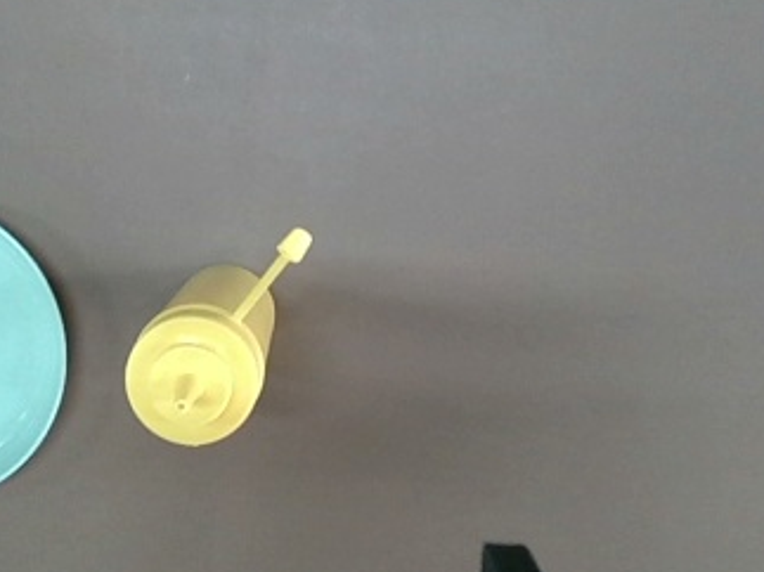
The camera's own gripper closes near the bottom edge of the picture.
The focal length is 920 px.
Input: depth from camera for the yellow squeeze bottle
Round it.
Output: 16in from the camera.
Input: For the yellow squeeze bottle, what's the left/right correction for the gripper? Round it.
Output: Probably 1in to the left.
